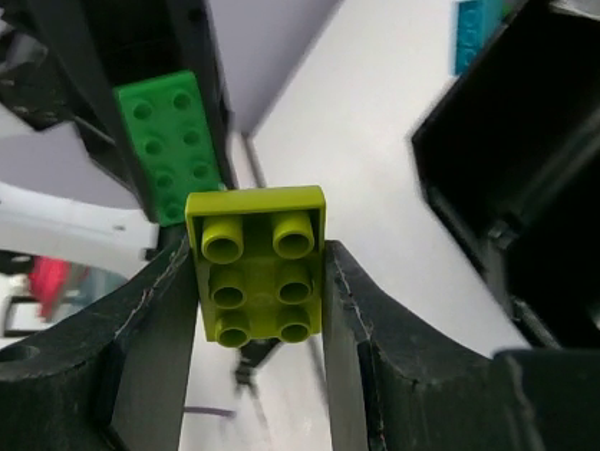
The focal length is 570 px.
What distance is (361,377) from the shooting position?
0.230 ft

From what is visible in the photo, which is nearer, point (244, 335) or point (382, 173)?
point (244, 335)

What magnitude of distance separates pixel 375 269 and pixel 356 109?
0.660ft

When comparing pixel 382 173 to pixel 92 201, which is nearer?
pixel 382 173

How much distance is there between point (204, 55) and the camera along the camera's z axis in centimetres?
24.6

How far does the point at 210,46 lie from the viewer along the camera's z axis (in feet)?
0.828

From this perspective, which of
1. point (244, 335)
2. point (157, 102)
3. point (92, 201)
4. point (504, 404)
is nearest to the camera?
point (504, 404)

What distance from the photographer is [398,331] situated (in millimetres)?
86

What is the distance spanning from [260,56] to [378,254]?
1.402ft

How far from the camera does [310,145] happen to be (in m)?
0.694

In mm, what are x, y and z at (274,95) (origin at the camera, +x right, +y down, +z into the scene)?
(-40, -204, 872)

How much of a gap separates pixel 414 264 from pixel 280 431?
0.220 meters

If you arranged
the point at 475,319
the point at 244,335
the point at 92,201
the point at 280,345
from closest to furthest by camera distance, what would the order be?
the point at 244,335 < the point at 475,319 < the point at 280,345 < the point at 92,201

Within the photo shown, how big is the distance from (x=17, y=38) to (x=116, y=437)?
36.4 centimetres

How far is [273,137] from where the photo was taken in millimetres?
792

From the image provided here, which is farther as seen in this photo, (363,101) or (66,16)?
(363,101)

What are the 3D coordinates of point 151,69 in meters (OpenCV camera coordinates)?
(-0.065, -0.068, 0.240)

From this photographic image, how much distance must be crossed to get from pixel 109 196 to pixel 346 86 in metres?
0.452

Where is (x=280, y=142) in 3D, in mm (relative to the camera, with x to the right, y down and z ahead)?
(-27, -114, 768)

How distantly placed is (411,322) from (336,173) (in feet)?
1.783

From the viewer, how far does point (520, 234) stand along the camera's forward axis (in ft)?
1.033

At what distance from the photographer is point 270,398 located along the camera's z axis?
1.963 ft

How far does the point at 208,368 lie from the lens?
73.8 centimetres
